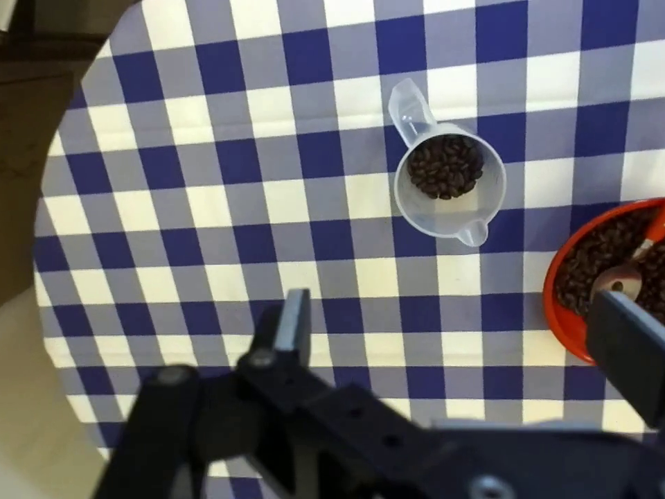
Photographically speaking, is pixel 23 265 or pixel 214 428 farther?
pixel 23 265

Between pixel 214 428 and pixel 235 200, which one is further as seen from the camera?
pixel 235 200

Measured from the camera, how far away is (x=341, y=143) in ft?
1.55

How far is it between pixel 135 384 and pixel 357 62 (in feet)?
1.55

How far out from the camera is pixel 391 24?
1.398 feet

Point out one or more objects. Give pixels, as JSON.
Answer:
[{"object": "clear jar", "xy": [437, 214]}]

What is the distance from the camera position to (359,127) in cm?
46.5

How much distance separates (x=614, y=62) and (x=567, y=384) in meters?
0.32

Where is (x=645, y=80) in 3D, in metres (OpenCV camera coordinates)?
(0.254, -0.137, 0.403)

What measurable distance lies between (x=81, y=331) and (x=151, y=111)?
0.969 ft

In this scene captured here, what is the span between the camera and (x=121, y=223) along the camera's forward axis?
555mm

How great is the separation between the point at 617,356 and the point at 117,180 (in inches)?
20.00

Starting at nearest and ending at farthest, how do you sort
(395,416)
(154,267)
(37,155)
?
(395,416) < (154,267) < (37,155)

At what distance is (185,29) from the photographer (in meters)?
0.46

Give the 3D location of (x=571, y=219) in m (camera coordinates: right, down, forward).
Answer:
(0.219, -0.028, 0.458)

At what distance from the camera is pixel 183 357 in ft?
2.01

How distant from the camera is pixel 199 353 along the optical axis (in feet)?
1.99

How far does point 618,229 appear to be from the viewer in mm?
424
